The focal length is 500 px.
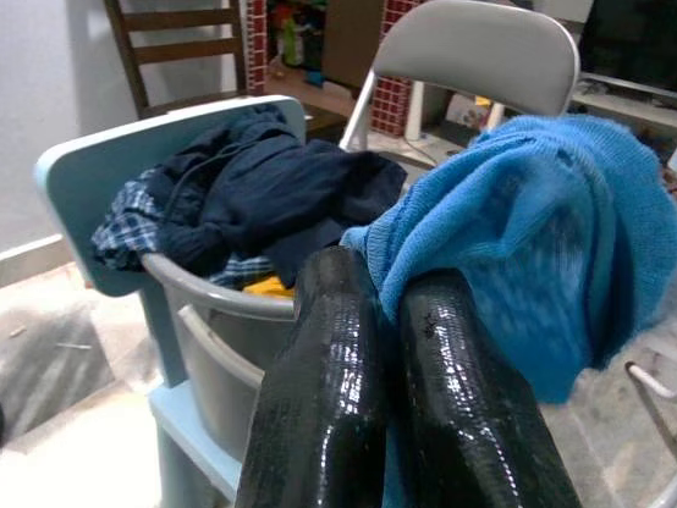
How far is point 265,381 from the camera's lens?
6.9 cm

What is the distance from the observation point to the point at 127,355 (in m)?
1.12

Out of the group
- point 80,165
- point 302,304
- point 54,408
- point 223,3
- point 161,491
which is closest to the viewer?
point 302,304

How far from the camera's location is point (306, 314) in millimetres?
75

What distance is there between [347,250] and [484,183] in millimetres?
26

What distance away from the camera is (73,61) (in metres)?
1.20

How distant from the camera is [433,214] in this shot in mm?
82

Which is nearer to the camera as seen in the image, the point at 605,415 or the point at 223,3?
the point at 605,415

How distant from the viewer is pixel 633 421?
107.7 centimetres

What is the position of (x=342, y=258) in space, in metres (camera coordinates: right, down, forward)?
(0.001, 0.001, 0.085)

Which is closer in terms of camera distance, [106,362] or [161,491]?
[161,491]

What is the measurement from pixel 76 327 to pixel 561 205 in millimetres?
1295

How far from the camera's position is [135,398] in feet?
3.38

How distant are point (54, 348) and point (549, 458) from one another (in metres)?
1.27

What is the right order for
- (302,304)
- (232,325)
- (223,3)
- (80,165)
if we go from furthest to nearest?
1. (223,3)
2. (80,165)
3. (232,325)
4. (302,304)

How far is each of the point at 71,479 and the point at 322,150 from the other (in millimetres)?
800

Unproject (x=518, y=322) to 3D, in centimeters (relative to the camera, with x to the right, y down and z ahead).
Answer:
(3.8, 1.4, 10.3)

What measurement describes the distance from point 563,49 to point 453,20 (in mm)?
254

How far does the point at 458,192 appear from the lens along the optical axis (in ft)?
0.27

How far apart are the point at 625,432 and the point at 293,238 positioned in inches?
38.71

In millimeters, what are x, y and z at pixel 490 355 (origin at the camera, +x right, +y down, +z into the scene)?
(20, 14, 66)

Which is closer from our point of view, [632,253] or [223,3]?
[632,253]

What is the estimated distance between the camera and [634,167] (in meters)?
0.09
